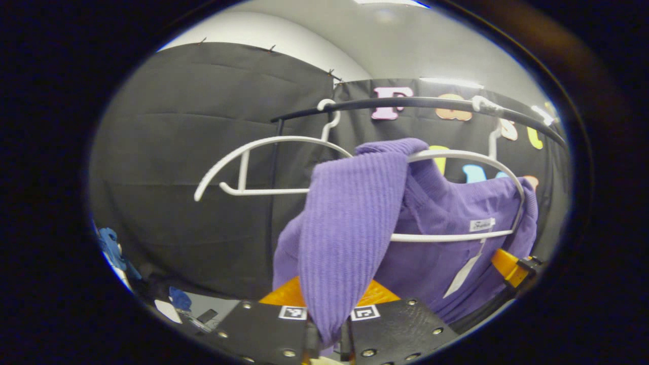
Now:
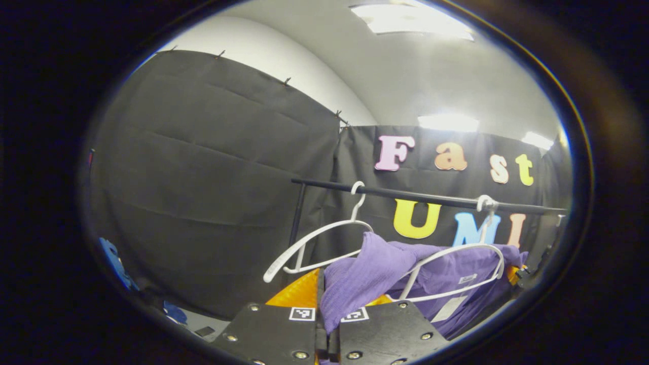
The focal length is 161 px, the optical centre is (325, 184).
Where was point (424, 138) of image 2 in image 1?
[422, 89]
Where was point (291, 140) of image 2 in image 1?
[279, 97]
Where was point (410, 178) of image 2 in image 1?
[410, 127]
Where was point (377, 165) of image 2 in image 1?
[374, 115]
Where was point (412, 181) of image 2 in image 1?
[413, 129]
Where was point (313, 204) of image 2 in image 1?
[308, 158]
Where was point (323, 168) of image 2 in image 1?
[317, 122]
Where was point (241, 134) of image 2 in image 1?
[226, 97]
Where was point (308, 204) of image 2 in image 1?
[303, 158]
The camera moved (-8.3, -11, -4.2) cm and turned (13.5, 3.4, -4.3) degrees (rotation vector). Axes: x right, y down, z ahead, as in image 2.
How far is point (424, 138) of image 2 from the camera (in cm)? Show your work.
Same point in image 1: (422, 89)
Lens distortion: too large to triangulate
Depth by eye: about 105.3 cm
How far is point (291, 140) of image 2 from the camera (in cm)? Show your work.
Same point in image 1: (279, 97)
Lens distortion: too large to triangulate
Depth by eye: about 104.5 cm
